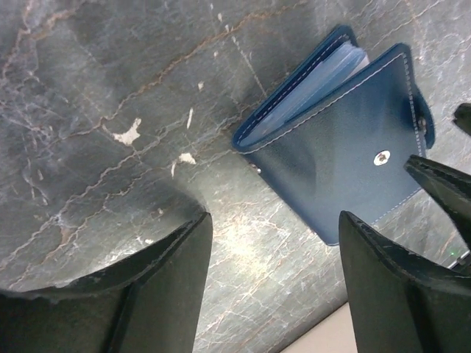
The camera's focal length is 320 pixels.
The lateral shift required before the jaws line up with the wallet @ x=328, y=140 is 2.4 cm right.
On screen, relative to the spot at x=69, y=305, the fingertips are higher.
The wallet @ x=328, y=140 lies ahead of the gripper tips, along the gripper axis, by 2.0 cm.
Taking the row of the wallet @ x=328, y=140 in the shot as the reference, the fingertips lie below it.
